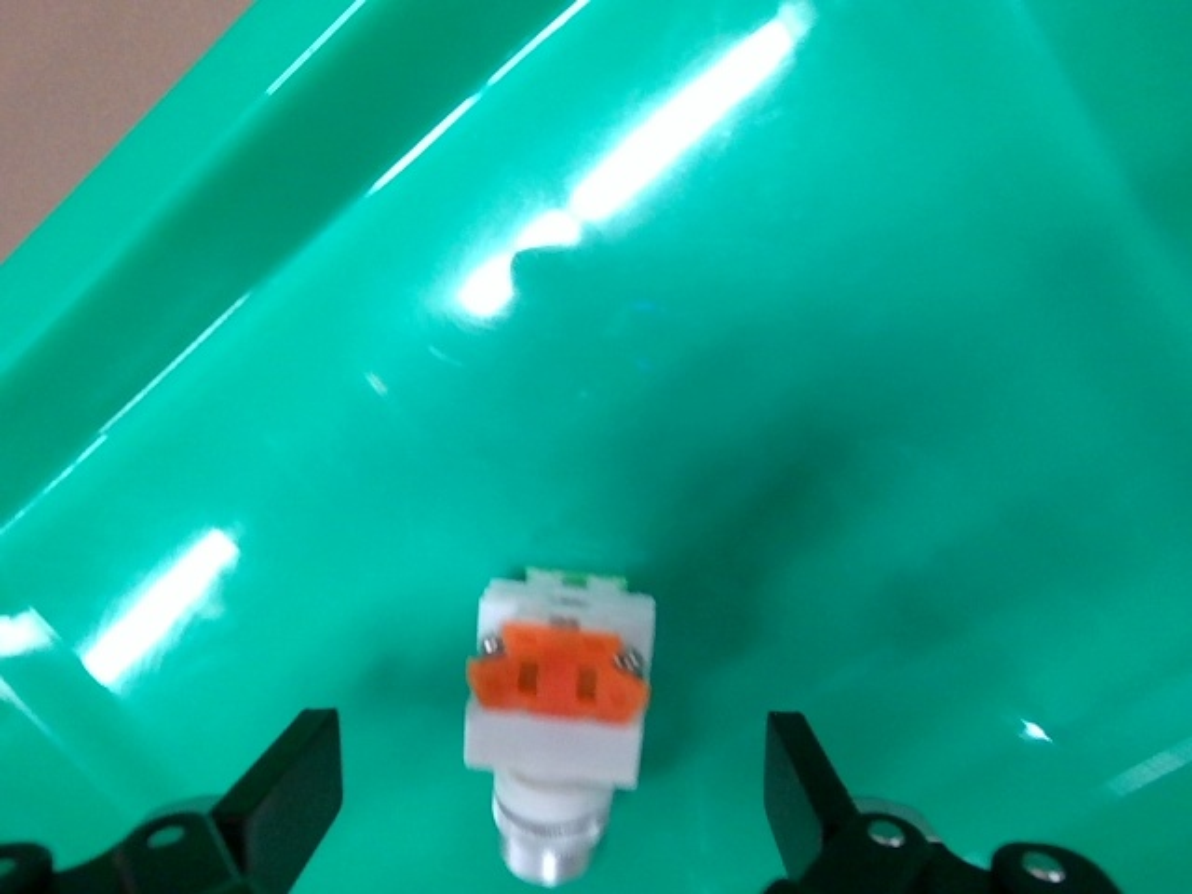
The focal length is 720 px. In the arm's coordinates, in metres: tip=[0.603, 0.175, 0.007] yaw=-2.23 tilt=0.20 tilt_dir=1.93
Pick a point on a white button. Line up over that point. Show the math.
White button: at (555, 699)
Spot straight below the gripper: (556, 727)
Gap right in the image ≈ 0.004 m
Gap up in the image ≈ 0.021 m
Image right, in the arm's axes = (cos(yaw), sin(yaw)) = (cos(-2.23), sin(-2.23)) = (-0.612, -0.790)
Image up, in the arm's axes = (-sin(yaw), cos(yaw)) = (0.790, -0.612)
Move = gap right × image right + gap up × image up = 0.004 × (-0.612, -0.790) + 0.021 × (0.790, -0.612) = (0.014, -0.016) m
Goal = tip + move = (0.603, 0.175) + (0.014, -0.016) = (0.617, 0.159) m
Distance to move = √(0.014² + (-0.016)²) = 0.021 m
Lined up already (within 0.02 m)? 0.021 ≥ 0.02, so no
